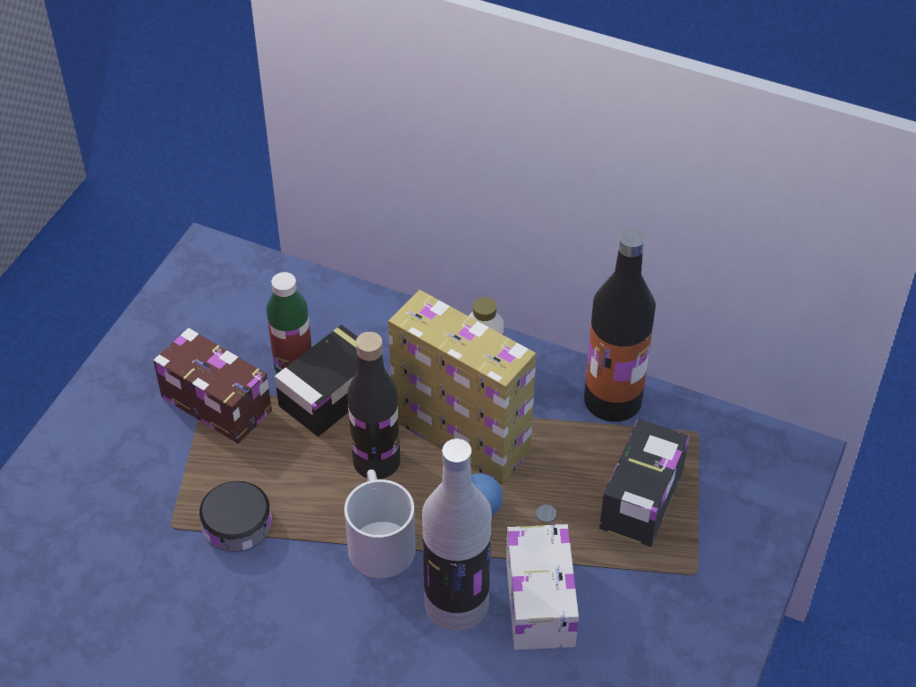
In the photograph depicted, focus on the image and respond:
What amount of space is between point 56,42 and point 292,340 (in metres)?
2.037

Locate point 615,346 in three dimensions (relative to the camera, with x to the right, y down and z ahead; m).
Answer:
(0.193, 0.004, 1.968)

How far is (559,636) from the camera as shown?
1844 mm

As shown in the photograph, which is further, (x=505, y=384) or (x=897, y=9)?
(x=897, y=9)

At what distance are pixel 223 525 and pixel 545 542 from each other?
387 mm

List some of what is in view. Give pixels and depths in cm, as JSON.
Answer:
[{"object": "box", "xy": [319, 381], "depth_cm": 204.0}]

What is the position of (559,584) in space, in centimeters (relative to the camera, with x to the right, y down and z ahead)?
(11.6, 27.5, 184.0)

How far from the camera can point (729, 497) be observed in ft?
6.574

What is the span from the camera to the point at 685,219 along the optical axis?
87.96 inches

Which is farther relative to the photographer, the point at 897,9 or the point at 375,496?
the point at 897,9

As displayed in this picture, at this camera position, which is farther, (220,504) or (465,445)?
(220,504)

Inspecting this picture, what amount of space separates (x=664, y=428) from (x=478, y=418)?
0.757ft

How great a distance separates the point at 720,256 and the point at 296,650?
2.721 feet

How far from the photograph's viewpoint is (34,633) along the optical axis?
1878 millimetres

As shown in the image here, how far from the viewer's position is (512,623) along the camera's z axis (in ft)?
6.167

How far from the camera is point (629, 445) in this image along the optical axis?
1961 millimetres

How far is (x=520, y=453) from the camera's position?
2014 mm

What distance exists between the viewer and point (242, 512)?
1.945m
